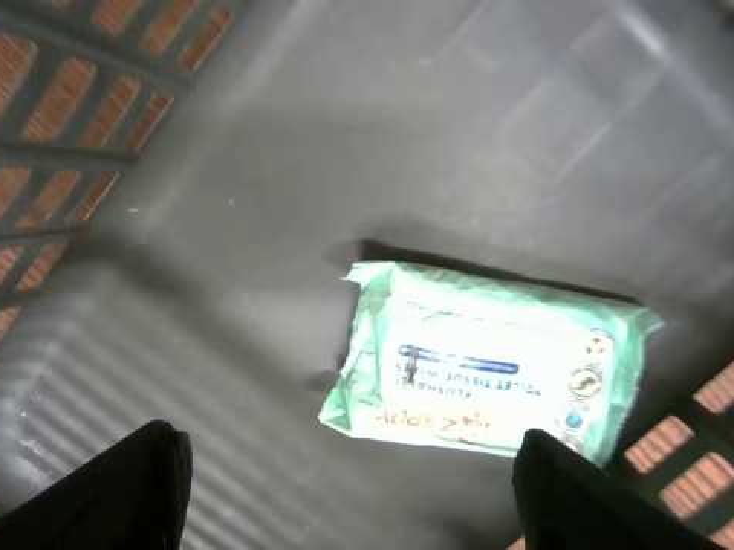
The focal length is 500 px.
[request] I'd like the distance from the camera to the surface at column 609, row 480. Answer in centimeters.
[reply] 7.3 cm
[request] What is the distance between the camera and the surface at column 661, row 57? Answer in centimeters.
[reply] 19.6 cm
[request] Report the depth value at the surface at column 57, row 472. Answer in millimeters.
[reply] 241 mm
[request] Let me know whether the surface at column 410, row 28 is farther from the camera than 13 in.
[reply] No
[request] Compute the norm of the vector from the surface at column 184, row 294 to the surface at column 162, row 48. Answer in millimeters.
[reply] 105 mm
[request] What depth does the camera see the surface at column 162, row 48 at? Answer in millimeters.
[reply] 154 mm
